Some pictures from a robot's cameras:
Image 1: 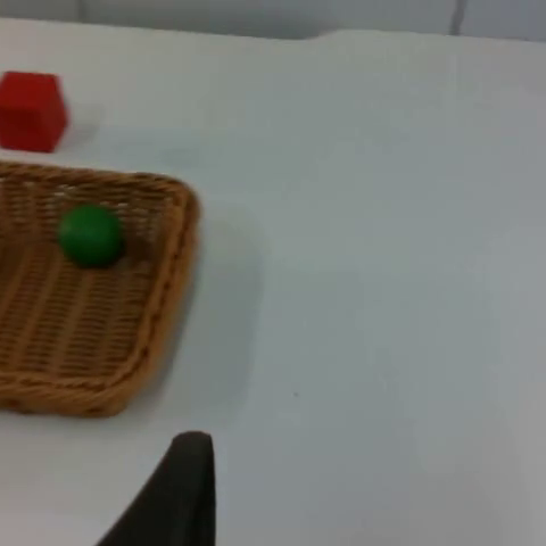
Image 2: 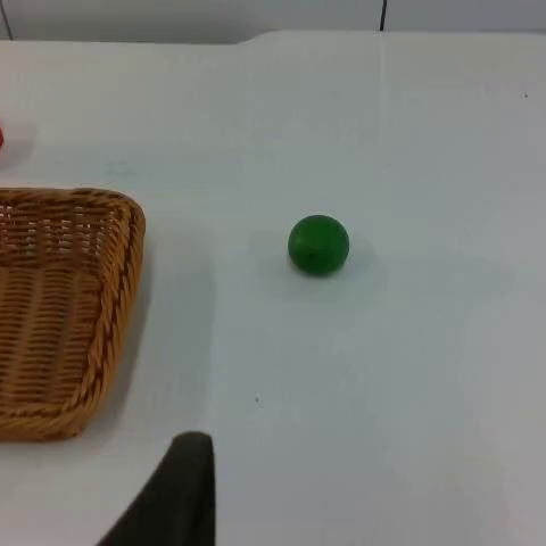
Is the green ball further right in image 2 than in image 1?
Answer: yes
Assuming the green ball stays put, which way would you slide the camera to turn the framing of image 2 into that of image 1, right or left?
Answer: right
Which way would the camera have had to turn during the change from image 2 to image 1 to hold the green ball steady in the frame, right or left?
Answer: left
